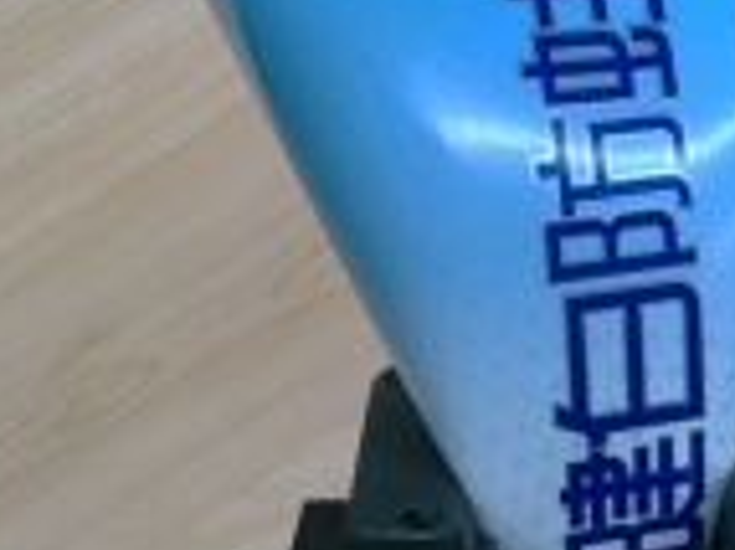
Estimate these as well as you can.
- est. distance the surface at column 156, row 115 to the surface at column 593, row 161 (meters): 0.32
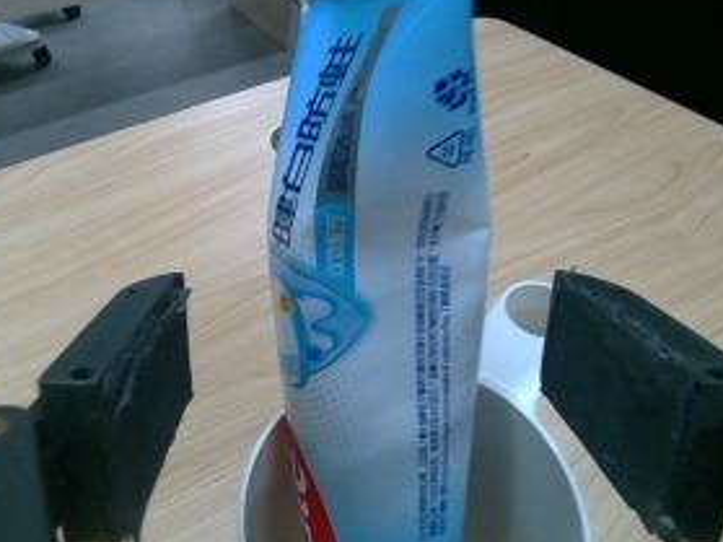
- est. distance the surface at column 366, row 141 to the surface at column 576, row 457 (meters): 0.19
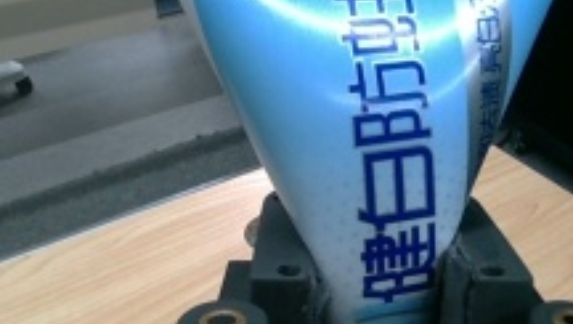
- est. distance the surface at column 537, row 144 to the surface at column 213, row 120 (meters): 0.96
